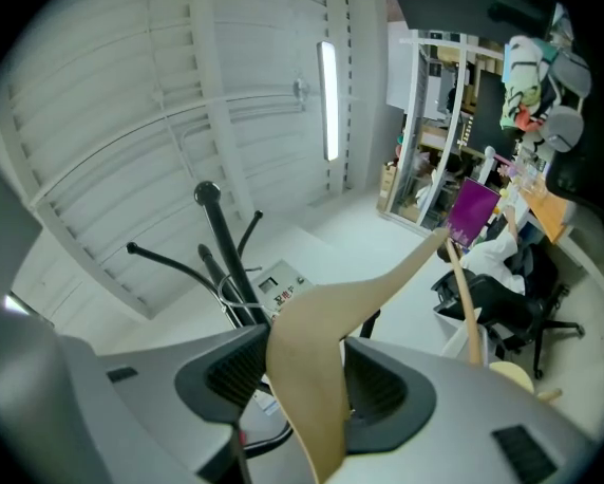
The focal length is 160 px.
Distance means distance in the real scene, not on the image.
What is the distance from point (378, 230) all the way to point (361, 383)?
2.00 m

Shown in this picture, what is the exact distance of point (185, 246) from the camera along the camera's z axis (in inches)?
56.39

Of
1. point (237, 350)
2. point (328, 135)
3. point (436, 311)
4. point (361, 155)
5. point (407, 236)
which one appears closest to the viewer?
point (237, 350)

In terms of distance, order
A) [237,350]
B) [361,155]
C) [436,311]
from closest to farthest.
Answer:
[237,350]
[436,311]
[361,155]

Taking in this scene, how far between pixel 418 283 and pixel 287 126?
2048mm

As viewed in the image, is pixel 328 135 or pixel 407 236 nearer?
pixel 328 135

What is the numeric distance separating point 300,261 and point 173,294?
1.44m

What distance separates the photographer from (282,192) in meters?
2.04

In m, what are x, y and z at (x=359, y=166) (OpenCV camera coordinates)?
(0.983, -1.311, 2.530)

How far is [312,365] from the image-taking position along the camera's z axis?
75mm

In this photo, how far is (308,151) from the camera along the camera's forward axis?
78.67 inches

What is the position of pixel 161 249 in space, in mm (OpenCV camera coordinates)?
(-1359, 63, 1255)

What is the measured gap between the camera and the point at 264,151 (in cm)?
158.1

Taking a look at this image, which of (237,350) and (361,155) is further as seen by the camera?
(361,155)

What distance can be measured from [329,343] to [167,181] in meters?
1.61

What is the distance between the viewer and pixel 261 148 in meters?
1.54

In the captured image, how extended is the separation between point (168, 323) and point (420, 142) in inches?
131.26

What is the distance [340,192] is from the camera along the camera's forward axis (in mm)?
2602

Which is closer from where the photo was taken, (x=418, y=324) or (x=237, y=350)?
(x=237, y=350)

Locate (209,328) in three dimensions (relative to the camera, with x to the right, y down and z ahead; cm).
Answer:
(-78.0, 71.3, 113.1)

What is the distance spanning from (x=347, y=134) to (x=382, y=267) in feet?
7.26

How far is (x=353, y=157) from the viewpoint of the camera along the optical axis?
2.53m

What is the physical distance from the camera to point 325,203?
2.42 meters
